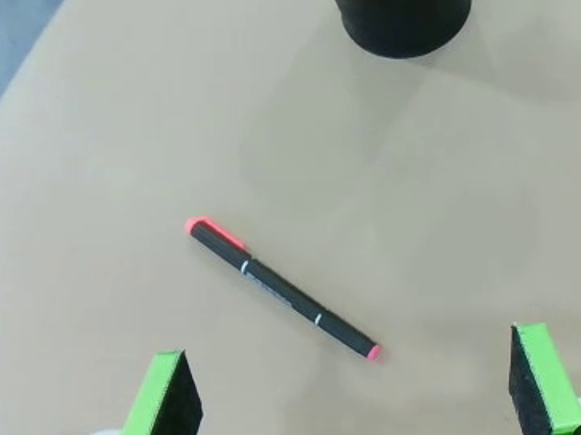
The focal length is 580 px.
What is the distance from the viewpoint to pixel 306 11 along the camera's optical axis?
366 mm

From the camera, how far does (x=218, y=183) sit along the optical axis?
356 mm

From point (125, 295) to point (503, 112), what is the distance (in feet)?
0.835

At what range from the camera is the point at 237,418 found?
314mm

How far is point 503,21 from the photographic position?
0.317m

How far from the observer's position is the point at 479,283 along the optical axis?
0.939 feet

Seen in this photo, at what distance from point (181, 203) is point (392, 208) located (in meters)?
0.134

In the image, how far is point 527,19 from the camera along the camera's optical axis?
31.2cm

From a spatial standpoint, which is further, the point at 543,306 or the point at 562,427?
the point at 543,306

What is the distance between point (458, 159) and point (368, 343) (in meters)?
0.111

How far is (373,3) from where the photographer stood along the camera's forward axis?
28.6 centimetres

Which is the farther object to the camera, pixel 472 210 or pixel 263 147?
pixel 263 147

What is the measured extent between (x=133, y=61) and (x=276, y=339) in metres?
0.231

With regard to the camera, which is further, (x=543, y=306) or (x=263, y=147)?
(x=263, y=147)

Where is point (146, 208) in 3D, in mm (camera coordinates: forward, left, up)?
(370, 94, 5)

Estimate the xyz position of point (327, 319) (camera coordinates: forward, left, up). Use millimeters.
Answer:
(301, -19, -53)

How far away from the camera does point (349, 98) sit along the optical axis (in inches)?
13.36
